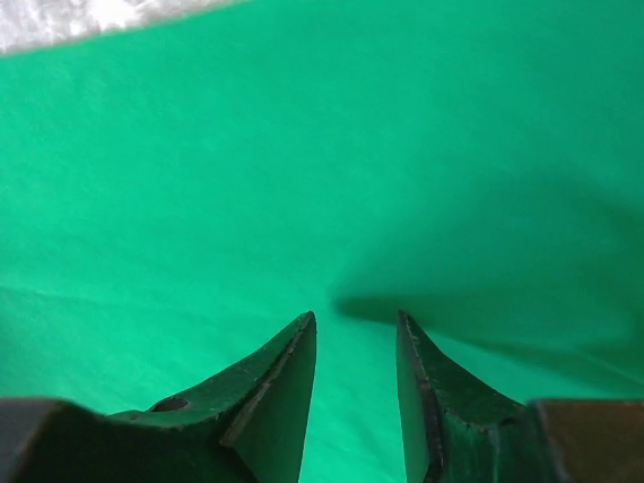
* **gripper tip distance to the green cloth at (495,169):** 0.07 metres
